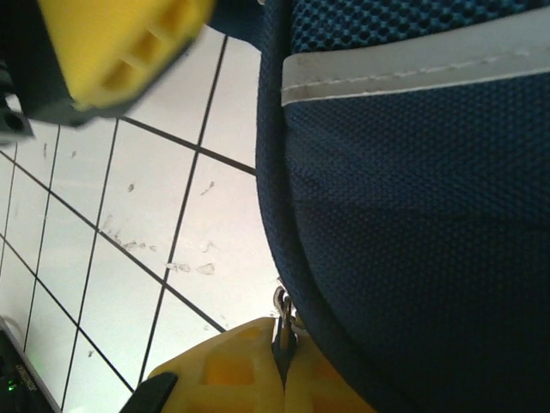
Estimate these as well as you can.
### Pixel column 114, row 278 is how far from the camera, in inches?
11.0 in

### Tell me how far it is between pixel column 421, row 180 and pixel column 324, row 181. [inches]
0.7 in

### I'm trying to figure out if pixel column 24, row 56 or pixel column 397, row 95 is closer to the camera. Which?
pixel column 397, row 95

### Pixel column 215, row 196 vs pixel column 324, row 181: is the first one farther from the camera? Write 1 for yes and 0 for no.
1

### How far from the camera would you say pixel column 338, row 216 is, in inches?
2.7 in

